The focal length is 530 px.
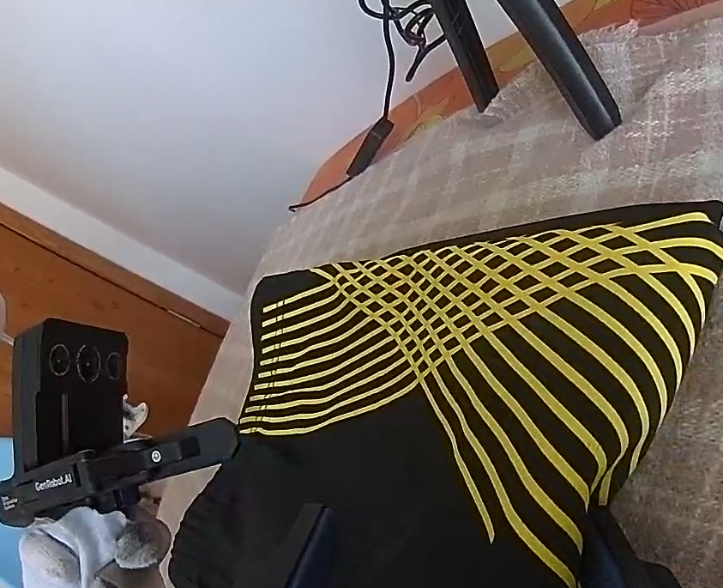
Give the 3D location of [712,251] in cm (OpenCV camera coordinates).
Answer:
(7.8, -1.3, 10.2)

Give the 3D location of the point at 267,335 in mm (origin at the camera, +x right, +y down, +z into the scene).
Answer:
(-48, 20, 268)

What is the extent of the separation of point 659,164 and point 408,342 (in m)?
0.104

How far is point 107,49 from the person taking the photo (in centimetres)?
57.9

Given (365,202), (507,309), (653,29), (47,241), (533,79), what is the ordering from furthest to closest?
(47,241), (365,202), (533,79), (653,29), (507,309)

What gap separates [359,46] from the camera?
425mm

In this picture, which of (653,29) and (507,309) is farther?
(653,29)

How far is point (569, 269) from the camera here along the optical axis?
0.129m

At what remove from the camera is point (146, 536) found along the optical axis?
0.811ft

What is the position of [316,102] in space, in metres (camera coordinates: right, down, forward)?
(-0.053, -0.203, 0.538)

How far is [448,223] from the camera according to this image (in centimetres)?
24.1

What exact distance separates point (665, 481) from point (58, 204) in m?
1.890

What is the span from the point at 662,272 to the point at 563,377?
3.4 centimetres

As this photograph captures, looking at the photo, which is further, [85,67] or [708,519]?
[85,67]

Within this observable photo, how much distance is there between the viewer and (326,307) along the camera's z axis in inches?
9.43

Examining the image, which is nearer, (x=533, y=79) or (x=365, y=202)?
(x=533, y=79)

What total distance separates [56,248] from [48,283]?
0.130 m

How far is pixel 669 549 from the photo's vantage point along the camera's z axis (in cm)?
8.6

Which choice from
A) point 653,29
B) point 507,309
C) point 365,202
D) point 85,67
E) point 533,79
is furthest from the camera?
point 85,67

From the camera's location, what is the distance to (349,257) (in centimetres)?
33.6

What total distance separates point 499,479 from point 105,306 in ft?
5.700

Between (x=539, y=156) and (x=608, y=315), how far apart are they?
113 mm

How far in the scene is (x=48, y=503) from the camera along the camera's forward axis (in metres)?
0.206
